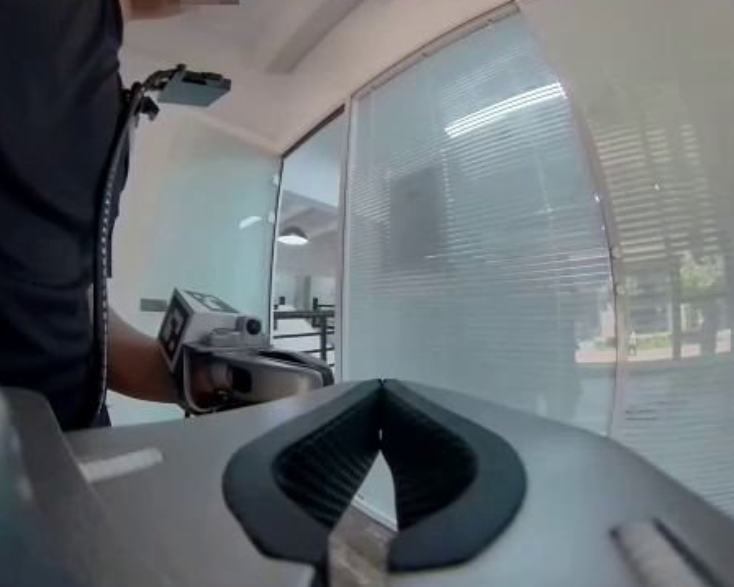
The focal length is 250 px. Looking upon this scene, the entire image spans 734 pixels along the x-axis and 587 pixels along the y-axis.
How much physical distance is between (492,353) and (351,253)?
30.37 inches

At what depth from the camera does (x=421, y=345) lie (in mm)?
893

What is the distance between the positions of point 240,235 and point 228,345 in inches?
65.24

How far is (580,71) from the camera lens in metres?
0.444

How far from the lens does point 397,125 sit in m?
1.029

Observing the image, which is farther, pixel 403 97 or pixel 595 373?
pixel 403 97

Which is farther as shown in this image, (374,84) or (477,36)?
(374,84)

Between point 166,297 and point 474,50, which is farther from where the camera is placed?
point 166,297

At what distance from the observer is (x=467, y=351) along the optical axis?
2.517 feet

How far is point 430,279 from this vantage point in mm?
882

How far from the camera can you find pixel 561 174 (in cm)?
55.6

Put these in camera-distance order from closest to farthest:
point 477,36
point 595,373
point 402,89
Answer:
point 595,373 < point 477,36 < point 402,89

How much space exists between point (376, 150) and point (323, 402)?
1.278m

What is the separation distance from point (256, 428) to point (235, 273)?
1.767m

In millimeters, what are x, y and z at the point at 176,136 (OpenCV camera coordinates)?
(-1345, -1022, 1277)

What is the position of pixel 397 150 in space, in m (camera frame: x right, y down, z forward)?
(0.135, -0.661, 1.021)

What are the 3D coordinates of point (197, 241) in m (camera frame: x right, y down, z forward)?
(-1.108, -0.307, 1.433)

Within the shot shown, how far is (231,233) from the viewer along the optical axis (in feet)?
5.175

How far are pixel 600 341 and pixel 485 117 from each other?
0.842 meters

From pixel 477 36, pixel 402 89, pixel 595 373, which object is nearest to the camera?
pixel 595 373

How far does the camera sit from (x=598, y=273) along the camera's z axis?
0.492m

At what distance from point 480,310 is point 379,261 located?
0.486 m

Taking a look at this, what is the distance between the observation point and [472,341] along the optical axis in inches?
29.81
